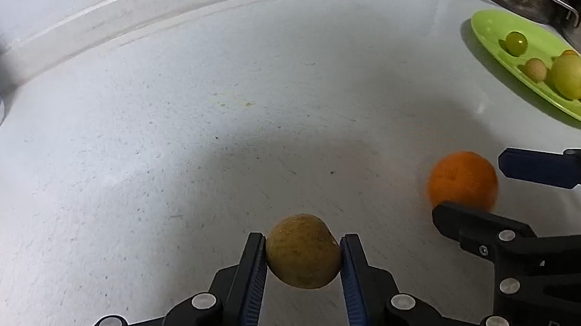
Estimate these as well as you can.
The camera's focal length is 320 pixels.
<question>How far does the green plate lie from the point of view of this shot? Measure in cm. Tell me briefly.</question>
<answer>Looks like 32.3 centimetres.</answer>
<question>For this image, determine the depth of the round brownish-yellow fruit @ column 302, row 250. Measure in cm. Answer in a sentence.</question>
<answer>I'd say 10.1 centimetres.</answer>
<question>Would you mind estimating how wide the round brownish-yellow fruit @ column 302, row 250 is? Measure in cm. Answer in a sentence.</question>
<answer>It measures about 2.4 centimetres.</answer>
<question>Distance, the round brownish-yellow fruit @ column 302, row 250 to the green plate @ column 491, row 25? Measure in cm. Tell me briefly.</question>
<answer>Approximately 38.4 centimetres.</answer>
